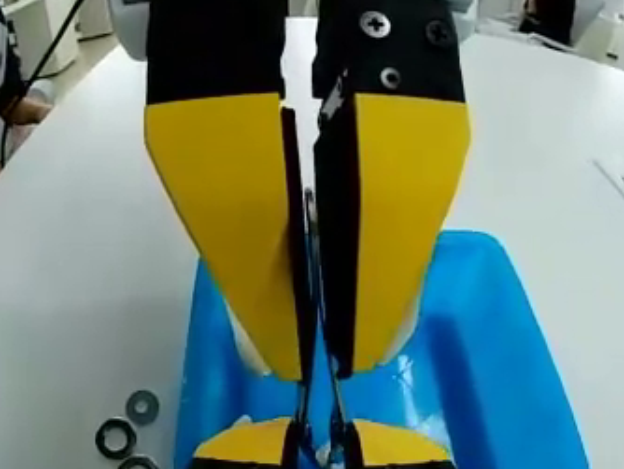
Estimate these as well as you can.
**What distance is the washers at (124, 445) from the camera at? Measure in cm.**
About 13.5 cm.

**distance camera the container at (501, 385)
Measure in cm.**
About 13.4 cm.

**closer to camera: the spot at pixel (598, 68) or the spot at pixel (423, 159)?**
The spot at pixel (423, 159).

**Which would the camera see as farther away: the spot at pixel (567, 227) or the spot at pixel (408, 363)?**
The spot at pixel (567, 227).

**Could you estimate how far the spot at pixel (529, 135) is from the camera? Measure in cm.**
About 33.9 cm.

